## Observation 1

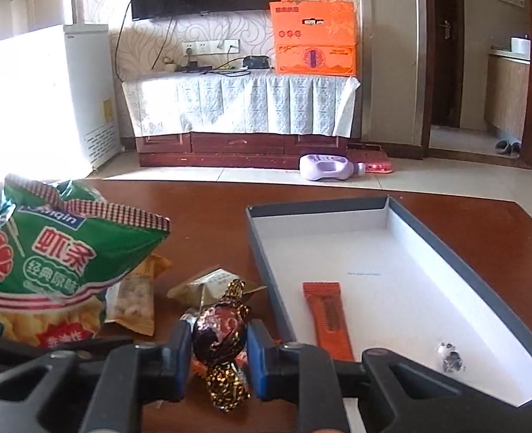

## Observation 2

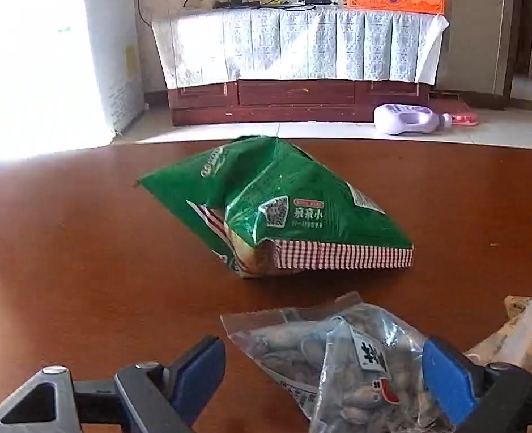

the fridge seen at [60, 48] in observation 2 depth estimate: 155 centimeters
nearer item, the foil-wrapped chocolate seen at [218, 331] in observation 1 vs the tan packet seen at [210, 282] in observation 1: the foil-wrapped chocolate
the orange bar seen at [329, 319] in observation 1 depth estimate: 29 centimeters
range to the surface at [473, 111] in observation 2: 178 centimeters
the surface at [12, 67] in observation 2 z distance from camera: 161 centimeters
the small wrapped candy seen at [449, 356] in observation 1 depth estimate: 24 centimeters
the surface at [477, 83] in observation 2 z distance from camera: 196 centimeters
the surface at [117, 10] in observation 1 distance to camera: 213 centimeters
